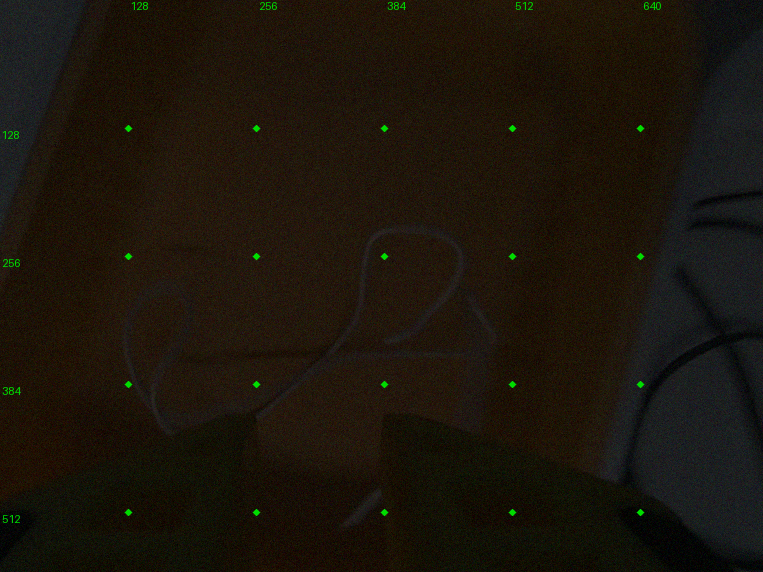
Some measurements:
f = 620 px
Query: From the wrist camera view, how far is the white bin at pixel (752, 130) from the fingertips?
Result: approx. 216 millimetres
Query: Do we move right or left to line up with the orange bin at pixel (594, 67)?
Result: right
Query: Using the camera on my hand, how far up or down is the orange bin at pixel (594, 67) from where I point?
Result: up: 25 millimetres
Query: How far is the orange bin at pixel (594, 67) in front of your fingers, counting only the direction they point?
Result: approx. 140 millimetres
